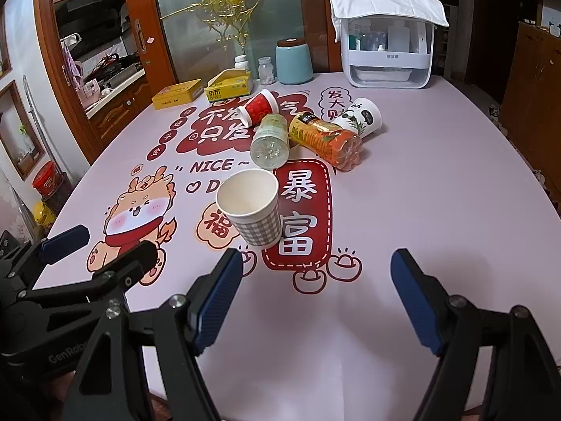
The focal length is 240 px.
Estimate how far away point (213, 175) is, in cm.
41.9
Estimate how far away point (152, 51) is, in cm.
67.3
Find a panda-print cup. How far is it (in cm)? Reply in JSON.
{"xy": [363, 118], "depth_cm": 41.8}
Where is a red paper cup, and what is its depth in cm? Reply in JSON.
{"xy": [261, 104], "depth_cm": 49.9}
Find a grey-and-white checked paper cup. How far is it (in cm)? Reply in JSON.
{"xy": [248, 195], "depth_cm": 29.1}
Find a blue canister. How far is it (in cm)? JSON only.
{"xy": [294, 70], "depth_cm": 66.1}
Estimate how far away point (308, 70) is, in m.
0.684
